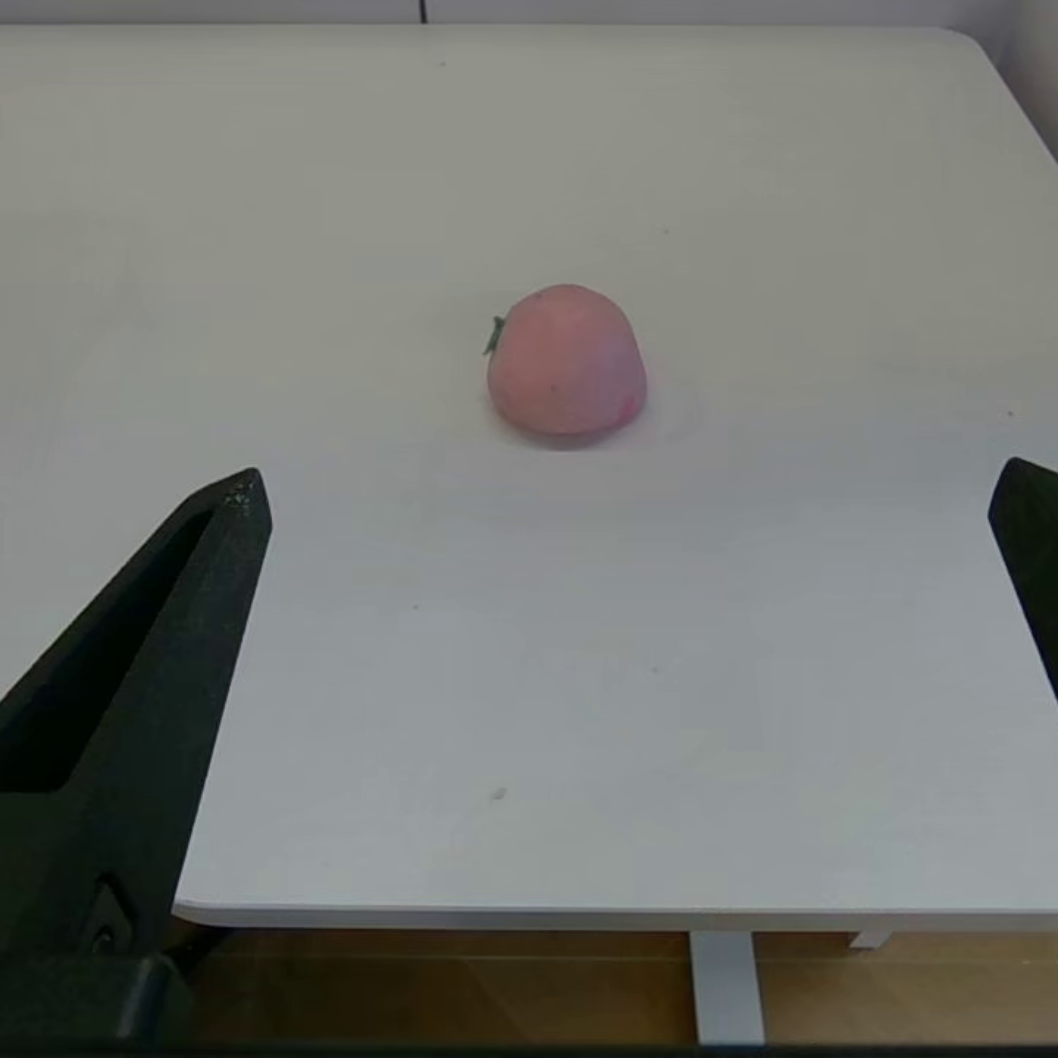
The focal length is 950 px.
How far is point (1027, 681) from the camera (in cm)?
33.5
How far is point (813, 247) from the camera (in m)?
0.503
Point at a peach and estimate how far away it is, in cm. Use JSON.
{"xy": [567, 360], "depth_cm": 38.8}
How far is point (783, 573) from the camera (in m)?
0.367
